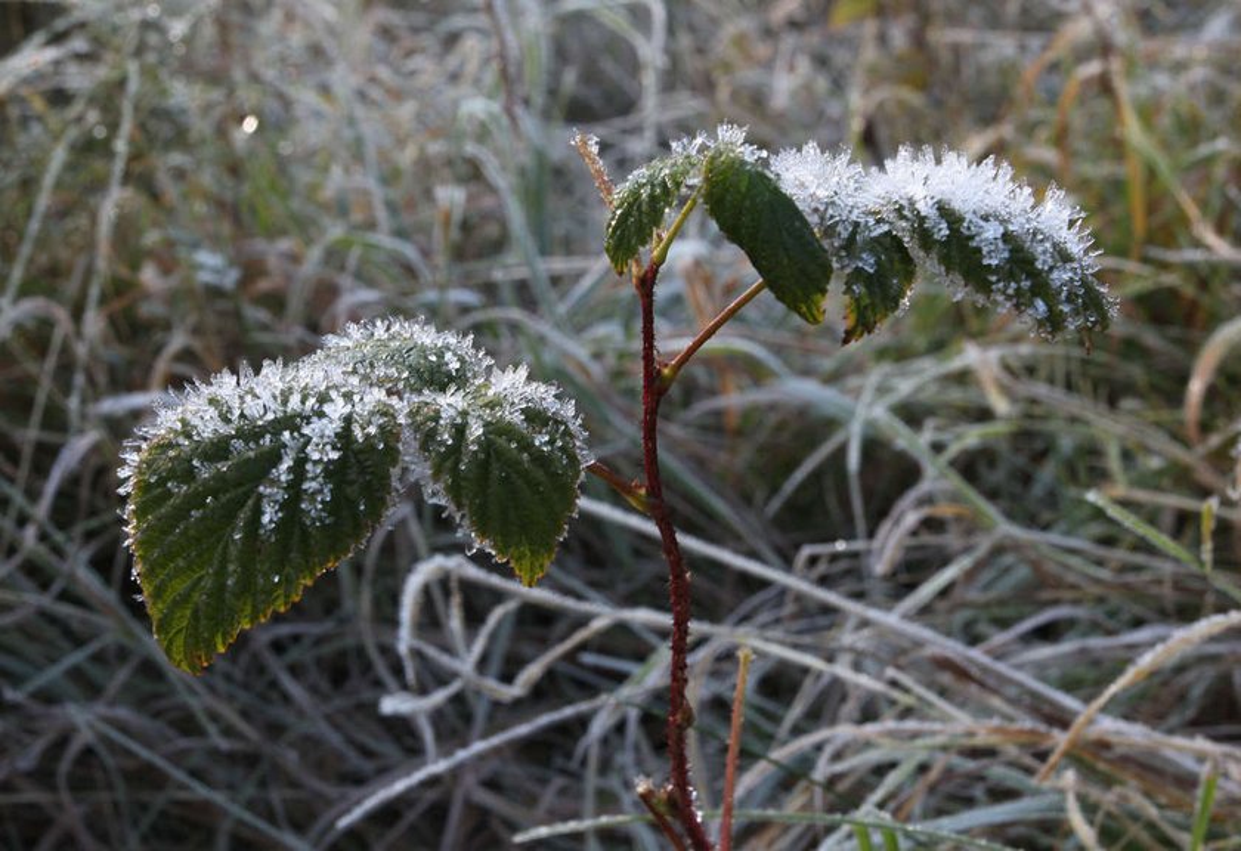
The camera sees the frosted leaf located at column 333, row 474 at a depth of 34.3 centimeters.
